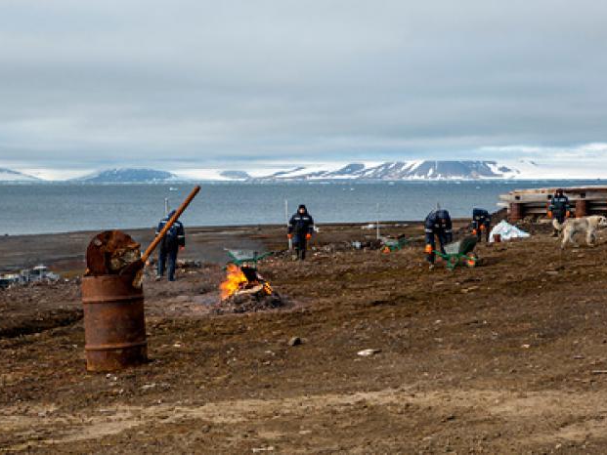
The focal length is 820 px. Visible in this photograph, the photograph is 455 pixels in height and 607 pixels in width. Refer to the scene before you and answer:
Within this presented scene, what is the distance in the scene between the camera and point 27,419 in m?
8.75

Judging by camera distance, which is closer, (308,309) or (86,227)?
(308,309)

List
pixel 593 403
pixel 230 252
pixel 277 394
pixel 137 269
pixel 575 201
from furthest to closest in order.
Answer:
pixel 575 201 > pixel 230 252 > pixel 137 269 > pixel 277 394 > pixel 593 403

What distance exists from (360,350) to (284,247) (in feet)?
102

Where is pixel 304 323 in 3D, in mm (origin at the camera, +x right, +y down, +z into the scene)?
(17, 1686, 14305)

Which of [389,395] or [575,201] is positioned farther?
[575,201]

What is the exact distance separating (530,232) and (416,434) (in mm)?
26213

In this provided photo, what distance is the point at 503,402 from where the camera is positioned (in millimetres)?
7968

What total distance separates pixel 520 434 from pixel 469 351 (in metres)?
3.73

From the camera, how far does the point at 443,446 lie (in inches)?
266

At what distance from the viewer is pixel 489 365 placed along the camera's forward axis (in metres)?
9.77

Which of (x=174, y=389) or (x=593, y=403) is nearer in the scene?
(x=593, y=403)

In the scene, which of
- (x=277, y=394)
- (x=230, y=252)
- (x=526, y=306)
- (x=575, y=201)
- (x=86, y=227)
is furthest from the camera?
(x=86, y=227)

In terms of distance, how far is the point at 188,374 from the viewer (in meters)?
10.6

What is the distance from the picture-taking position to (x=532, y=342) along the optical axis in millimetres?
10873

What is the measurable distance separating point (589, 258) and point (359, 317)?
25.8 feet

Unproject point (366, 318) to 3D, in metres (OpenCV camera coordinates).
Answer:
(1.09, 1.60, 14.28)

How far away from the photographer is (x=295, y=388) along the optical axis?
9437mm

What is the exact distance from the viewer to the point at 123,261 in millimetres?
10964

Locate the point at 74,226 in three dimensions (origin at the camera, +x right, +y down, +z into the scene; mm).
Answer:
(-21840, -138, 77961)

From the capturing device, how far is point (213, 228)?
63.5 meters

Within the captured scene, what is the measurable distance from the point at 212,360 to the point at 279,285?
8.42 m

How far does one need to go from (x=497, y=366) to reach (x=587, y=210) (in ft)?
88.8
